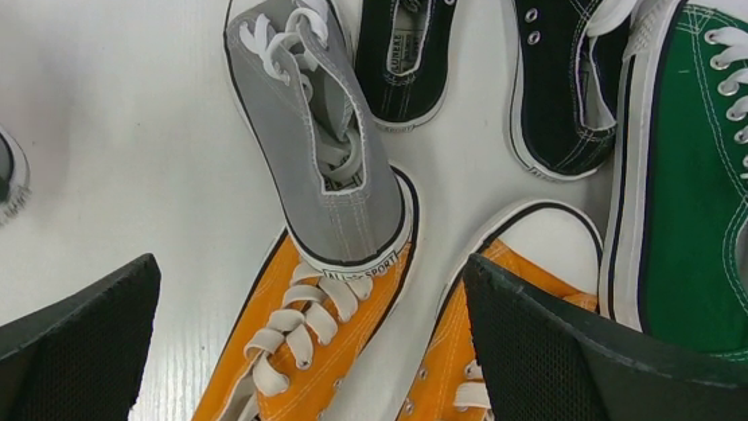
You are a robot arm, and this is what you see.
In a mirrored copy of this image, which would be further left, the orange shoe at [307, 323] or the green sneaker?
the green sneaker
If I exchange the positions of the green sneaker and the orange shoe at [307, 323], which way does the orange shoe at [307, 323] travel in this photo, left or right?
right
